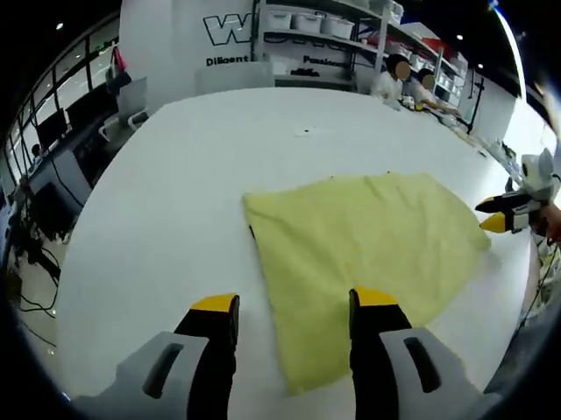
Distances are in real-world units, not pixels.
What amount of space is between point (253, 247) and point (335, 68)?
9.947 ft

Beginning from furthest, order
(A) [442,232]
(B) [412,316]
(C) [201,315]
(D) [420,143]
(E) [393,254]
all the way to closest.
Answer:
(D) [420,143] > (A) [442,232] > (E) [393,254] > (B) [412,316] > (C) [201,315]

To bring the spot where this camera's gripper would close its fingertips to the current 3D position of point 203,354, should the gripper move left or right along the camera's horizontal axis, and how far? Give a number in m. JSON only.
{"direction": "left", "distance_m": 0.028}

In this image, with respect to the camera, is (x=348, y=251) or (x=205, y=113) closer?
(x=348, y=251)

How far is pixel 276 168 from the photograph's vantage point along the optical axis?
0.888ft

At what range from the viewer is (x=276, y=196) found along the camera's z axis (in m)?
0.23

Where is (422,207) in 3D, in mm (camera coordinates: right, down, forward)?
(208, -4, 225)

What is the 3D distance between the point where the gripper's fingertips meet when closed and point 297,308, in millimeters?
36

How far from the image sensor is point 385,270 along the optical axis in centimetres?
16.0

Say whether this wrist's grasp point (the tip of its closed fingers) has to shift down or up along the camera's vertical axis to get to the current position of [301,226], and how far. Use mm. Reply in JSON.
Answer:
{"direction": "up", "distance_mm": 34}

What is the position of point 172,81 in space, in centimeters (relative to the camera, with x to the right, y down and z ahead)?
(-137.7, -157.6, 155.4)

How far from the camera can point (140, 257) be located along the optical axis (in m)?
0.15

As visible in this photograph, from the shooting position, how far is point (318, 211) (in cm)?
21.1

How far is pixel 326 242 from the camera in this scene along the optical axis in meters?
0.18

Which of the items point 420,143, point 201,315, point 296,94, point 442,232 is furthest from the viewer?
point 296,94

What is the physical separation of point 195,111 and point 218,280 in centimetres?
57.1

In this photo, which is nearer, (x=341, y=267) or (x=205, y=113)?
(x=341, y=267)

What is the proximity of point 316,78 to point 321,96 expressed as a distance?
54.09 inches

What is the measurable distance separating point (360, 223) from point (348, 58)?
3.11 m

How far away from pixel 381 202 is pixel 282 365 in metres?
0.22

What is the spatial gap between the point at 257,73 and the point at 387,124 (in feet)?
2.51

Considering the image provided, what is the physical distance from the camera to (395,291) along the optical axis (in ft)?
0.47

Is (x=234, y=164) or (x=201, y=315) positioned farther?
(x=234, y=164)

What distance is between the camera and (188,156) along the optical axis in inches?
11.56

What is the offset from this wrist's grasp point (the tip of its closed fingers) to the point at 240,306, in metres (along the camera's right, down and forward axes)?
(-0.034, 0.030, 0.013)

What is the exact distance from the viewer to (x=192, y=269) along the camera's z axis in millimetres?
155

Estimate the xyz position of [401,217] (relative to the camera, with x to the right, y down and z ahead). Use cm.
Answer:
(15.5, 1.0, 21.0)
